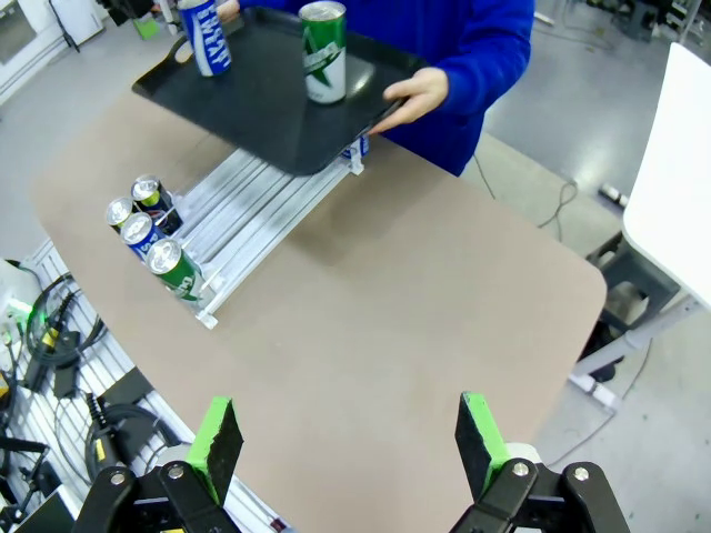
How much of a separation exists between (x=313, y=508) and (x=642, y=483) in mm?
1508

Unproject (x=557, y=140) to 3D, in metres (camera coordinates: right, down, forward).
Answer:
(1.102, -0.746, 1.946)

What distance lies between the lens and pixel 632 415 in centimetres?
131.4

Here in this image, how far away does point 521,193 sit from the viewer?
70.75 inches

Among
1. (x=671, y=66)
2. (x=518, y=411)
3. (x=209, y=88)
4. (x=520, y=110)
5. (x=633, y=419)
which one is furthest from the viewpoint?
(x=520, y=110)

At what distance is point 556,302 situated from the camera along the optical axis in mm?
583

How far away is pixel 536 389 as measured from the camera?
20.79 inches

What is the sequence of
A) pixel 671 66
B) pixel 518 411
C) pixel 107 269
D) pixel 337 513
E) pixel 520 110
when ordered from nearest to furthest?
pixel 337 513, pixel 518 411, pixel 107 269, pixel 671 66, pixel 520 110

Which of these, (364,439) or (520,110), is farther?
(520,110)

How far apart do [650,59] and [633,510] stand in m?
3.326

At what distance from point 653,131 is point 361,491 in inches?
39.88

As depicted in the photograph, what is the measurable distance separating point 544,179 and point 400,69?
1.560m

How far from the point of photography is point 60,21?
2.449m

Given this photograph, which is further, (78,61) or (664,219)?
(78,61)

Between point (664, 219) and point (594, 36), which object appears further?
point (594, 36)

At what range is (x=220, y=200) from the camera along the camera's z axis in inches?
27.06

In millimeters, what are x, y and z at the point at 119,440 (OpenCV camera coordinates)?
(-458, 317, 643)

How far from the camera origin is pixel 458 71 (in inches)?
20.79

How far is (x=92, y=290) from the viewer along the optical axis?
0.633 m

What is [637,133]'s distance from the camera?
198.0 centimetres

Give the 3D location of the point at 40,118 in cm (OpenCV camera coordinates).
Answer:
(-248.9, -124.7, 230.6)

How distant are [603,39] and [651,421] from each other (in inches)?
115.51

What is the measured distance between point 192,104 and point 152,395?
53.1 centimetres
